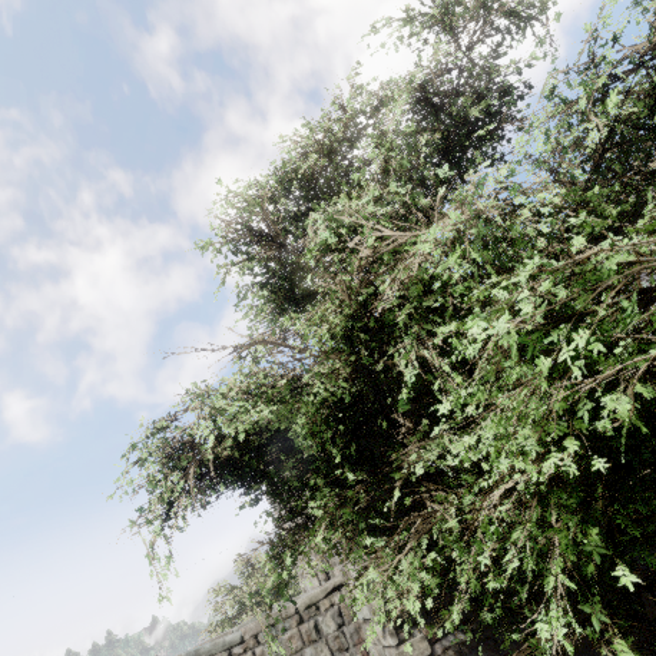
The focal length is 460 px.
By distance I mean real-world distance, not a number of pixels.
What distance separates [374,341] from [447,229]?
1.40 metres

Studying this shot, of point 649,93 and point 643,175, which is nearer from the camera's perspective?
point 649,93

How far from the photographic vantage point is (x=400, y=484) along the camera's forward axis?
4604 millimetres

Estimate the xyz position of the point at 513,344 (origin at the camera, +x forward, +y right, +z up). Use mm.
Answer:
(2138, 837, -82)

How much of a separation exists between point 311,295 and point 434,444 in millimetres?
3298

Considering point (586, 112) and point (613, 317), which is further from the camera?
point (586, 112)

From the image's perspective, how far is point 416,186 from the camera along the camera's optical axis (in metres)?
6.45

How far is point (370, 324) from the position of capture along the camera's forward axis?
391 centimetres

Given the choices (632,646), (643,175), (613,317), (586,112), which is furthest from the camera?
(643,175)

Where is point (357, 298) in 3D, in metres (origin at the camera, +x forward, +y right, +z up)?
(4.04, 0.25, 0.24)

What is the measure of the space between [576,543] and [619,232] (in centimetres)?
364

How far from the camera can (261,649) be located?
8966 mm

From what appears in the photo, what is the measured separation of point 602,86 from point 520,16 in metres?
2.35

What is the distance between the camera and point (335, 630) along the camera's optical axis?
948cm

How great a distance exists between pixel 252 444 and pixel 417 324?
3.21m

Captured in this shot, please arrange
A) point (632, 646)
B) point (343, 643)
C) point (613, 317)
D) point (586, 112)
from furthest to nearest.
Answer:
point (343, 643)
point (586, 112)
point (632, 646)
point (613, 317)

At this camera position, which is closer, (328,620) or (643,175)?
(643,175)

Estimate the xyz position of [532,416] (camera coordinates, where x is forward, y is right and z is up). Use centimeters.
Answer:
(213, 92, -41)

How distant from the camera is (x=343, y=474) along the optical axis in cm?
481

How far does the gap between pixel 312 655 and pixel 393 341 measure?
27.9 ft

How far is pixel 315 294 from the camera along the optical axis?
6.93 m

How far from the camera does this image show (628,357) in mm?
1786

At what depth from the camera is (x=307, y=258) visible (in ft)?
16.8
